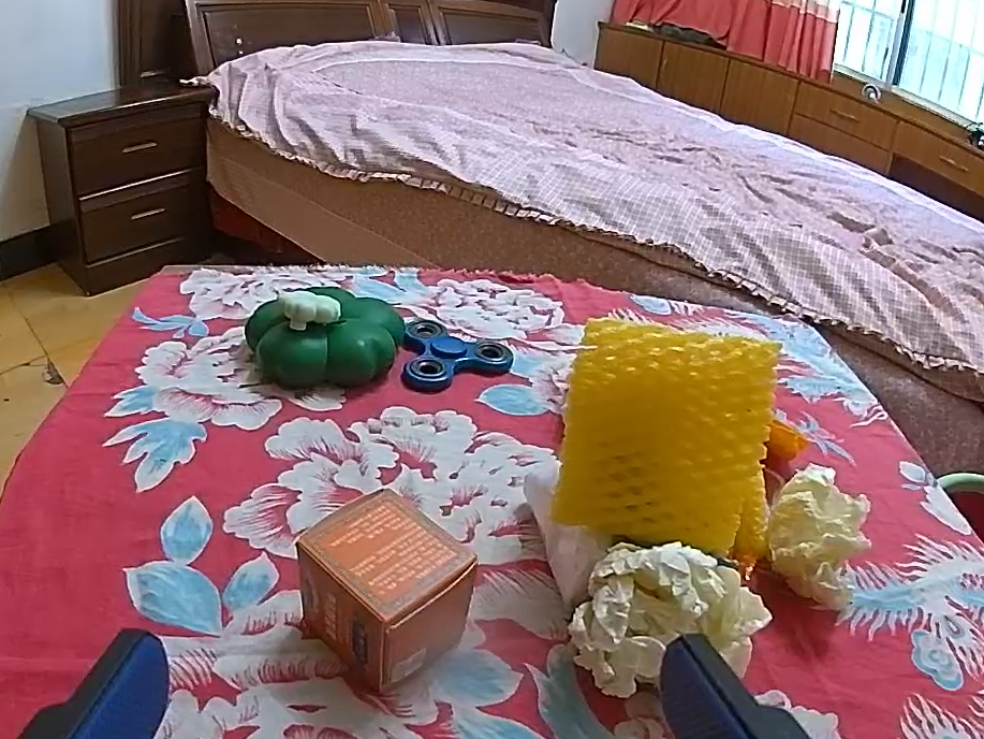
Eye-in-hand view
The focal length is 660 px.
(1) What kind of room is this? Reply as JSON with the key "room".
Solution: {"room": "bedroom"}
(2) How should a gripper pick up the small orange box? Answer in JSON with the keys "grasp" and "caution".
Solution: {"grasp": "close the jaws on two opposite upright sides", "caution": "squeeze gently so the sides don't get crushed"}
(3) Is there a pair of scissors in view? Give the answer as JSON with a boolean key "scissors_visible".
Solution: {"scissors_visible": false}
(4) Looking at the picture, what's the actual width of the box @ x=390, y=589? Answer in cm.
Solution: 6.5 cm.
